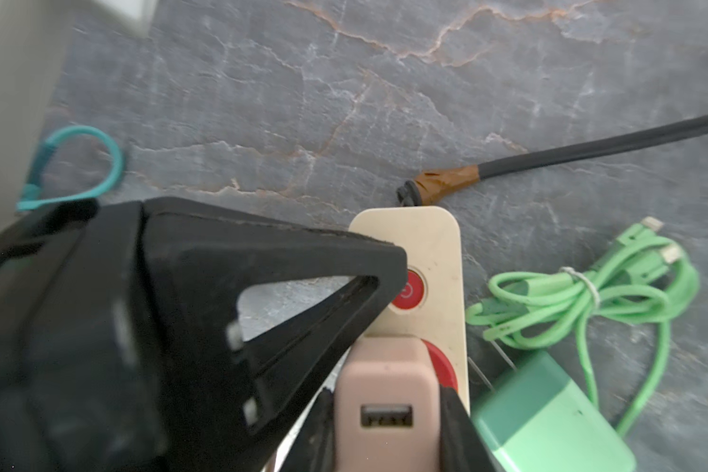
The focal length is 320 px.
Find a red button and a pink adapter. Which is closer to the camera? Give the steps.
Red button: pixel (408, 290), depth ~ 12.6 cm
Pink adapter: pixel (385, 438), depth ~ 7.5 cm
Depths: 7.5 < 12.6
Closer: pink adapter
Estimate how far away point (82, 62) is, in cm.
16.9
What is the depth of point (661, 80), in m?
0.16
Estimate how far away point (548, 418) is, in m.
0.12
